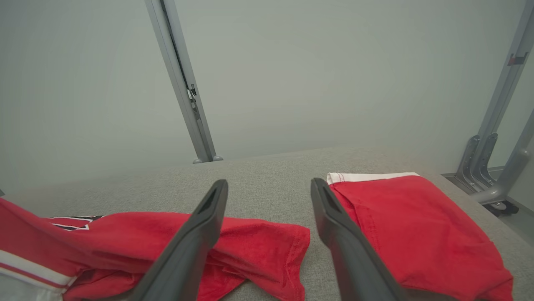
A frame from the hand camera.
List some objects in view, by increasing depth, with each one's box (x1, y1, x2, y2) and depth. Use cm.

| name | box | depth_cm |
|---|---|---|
| red cloth | [0, 199, 310, 301] | 19.0 |
| red cloth | [330, 173, 513, 301] | 19.3 |

